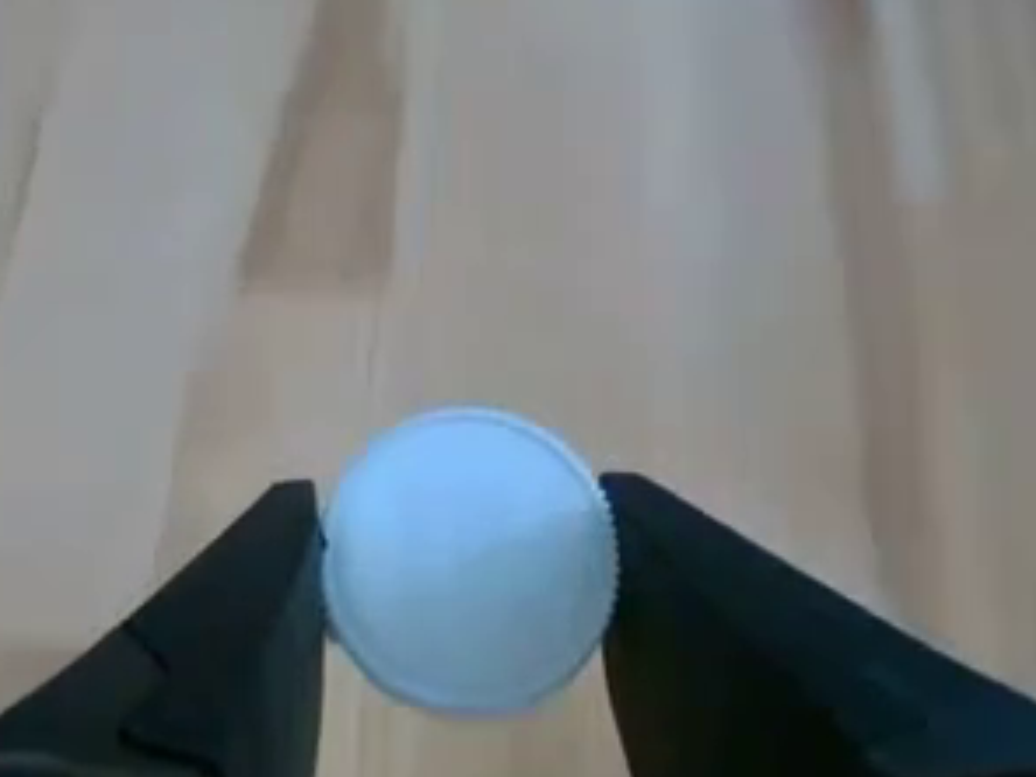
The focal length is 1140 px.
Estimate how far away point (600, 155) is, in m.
0.226
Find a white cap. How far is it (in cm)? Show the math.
Location: (467, 519)
Opposite edges: (469, 411), (469, 712)
Span in the image = 712 − 411 = 301 px
Physical span ≈ 2.6 cm
Depth = focal length × physical span / span in the image = 1140 × 2.6 / 301 = 9.8 cm
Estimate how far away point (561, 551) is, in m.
0.097
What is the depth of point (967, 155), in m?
0.212
